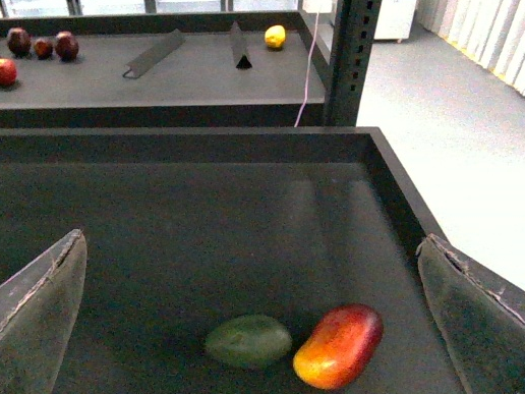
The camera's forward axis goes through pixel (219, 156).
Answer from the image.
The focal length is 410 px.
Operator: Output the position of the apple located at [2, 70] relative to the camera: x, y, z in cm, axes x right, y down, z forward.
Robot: -60.3, -23.9, 112.0
